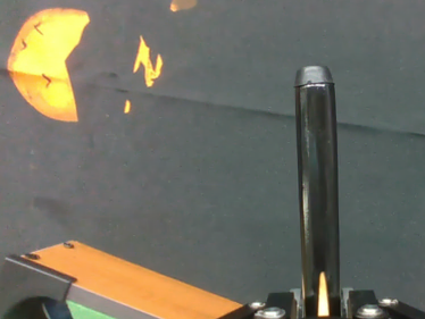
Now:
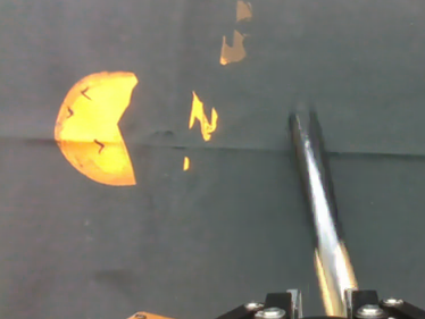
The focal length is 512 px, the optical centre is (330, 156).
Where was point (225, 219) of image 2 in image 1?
[160, 165]
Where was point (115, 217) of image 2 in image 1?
[57, 150]
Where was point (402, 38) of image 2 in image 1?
[359, 2]
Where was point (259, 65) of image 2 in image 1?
[209, 16]
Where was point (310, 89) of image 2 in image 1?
[258, 46]
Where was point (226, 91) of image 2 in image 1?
[174, 39]
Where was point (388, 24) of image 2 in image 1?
out of view
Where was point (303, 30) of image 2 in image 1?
out of view
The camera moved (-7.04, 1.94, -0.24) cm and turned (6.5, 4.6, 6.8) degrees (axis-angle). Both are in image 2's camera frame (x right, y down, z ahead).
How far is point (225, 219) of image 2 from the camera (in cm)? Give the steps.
In image 1: (160, 165)
Lens distortion: small
Without the rotation = (160, 165) rotated by (-6.5, -4.6, -6.8) degrees = (117, 248)
Disparity in x = 117 - 225 = -108 px
Pixels from centre = 117 - 330 = -213 px
Depth = (focal length * move right - pixels from centre * move ahead) / disparity = (512 * (-7.04) - (-213) * (-0.24)) / (-108) = (-3604.48 - 51.12) / (-108) = -3655.6 / (-108) = 33.8 cm
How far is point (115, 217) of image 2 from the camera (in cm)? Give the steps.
In image 1: (57, 150)
Lens distortion: small
Without the rotation = (57, 150) rotated by (-6.5, -4.6, -6.8) degrees = (4, 246)
Disparity in x = 4 - 115 = -111 px
Pixels from centre = 4 - 330 = -326 px
Depth = (focal length * move right - pixels from centre * move ahead) / disparity = (512 * (-7.04) - (-326) * (-0.24)) / (-111) = (-3604.48 - 78.24) / (-111) = -3682.72 / (-111) = 33.2 cm
